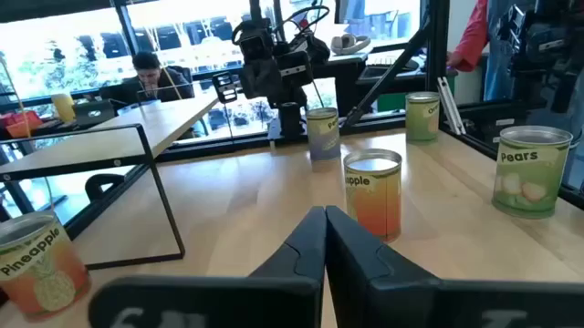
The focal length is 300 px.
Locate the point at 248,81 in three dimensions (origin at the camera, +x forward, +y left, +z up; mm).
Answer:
(519, 81, 150)

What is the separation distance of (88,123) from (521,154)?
7.461 feet

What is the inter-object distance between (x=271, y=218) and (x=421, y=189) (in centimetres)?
23.7

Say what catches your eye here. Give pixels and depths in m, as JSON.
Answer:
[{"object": "orange can", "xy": [34, 264], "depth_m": 0.296}, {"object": "green can", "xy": [530, 171], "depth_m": 0.340}]

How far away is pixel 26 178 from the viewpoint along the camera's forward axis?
330 millimetres

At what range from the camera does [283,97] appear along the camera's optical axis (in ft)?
2.300

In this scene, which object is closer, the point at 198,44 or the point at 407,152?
the point at 407,152

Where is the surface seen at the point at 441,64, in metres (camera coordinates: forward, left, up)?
(0.691, -0.345, 0.242)

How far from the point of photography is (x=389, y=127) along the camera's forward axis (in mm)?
756

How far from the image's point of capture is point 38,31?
8.313 ft

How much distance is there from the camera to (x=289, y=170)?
1.956ft

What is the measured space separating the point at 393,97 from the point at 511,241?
2.665ft

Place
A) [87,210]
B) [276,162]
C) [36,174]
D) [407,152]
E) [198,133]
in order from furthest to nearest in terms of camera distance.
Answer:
[198,133] → [276,162] → [407,152] → [87,210] → [36,174]

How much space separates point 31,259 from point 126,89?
7.450 feet

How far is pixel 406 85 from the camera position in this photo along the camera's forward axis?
105.0 centimetres

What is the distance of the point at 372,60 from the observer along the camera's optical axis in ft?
3.963

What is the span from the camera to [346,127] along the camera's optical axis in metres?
0.752

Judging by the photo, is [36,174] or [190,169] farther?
[190,169]
